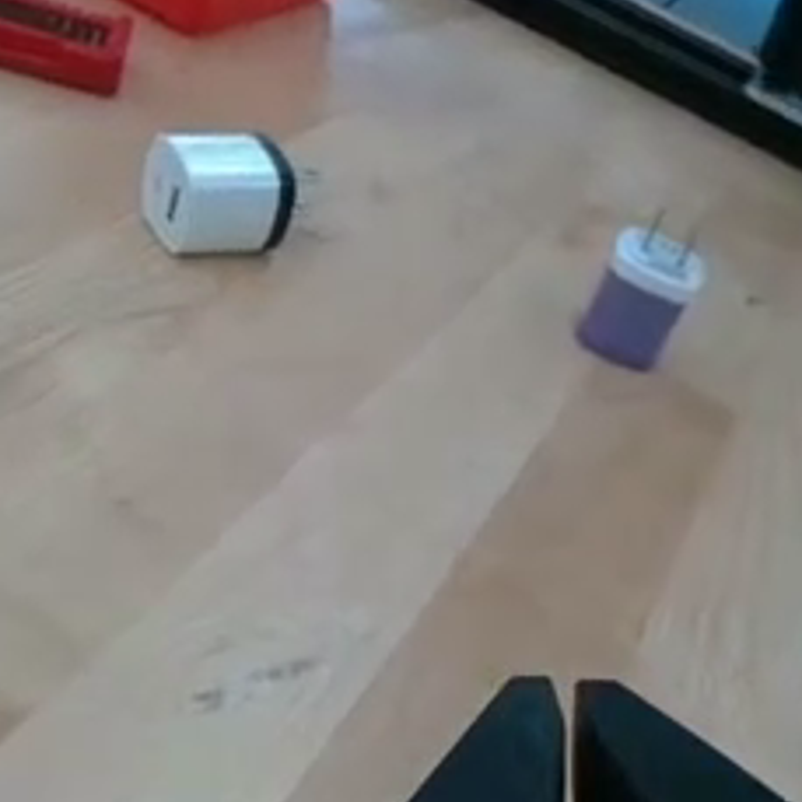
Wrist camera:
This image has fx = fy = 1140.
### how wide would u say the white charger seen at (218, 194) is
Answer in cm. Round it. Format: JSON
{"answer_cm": 4}

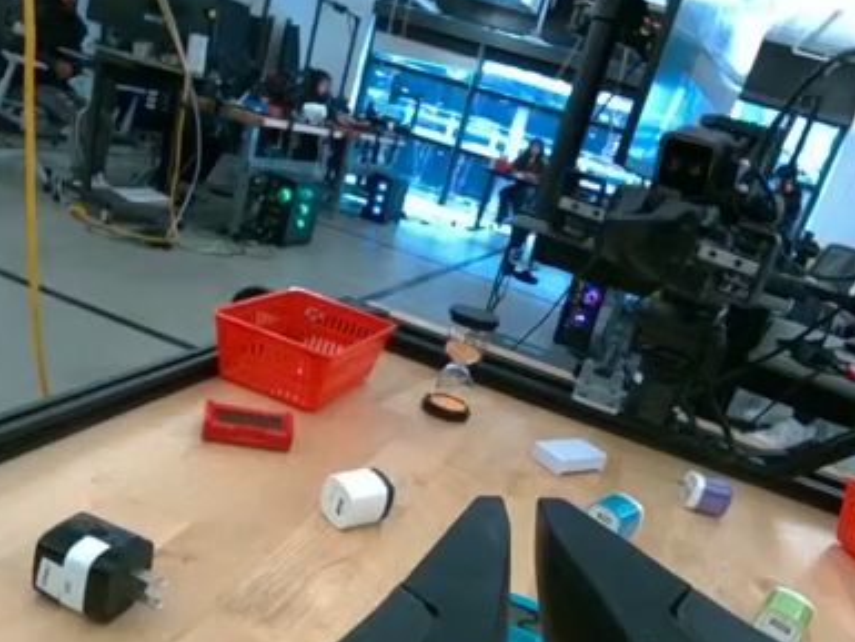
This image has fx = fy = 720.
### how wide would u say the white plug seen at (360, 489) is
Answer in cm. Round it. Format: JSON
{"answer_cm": 4}

